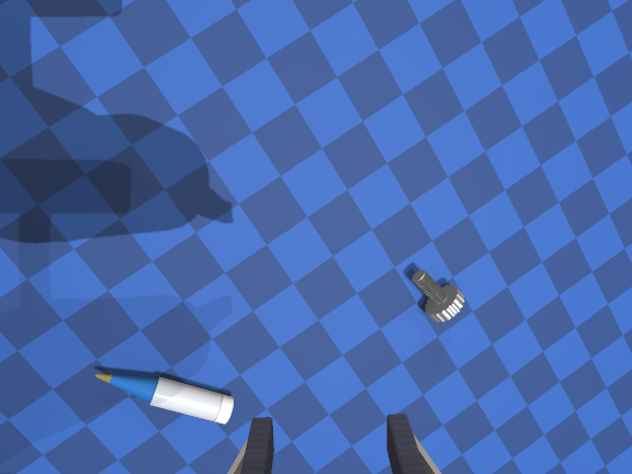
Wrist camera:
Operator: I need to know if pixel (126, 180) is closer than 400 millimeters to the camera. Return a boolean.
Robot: True
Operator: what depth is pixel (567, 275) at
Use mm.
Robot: Approximately 385 millimeters.
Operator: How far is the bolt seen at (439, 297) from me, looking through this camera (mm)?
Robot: The depth is 343 millimeters.
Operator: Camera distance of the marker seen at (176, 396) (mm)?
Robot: Approximately 318 millimeters.
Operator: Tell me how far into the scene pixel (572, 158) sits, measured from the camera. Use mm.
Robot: It's roughly 367 millimeters from the lens.
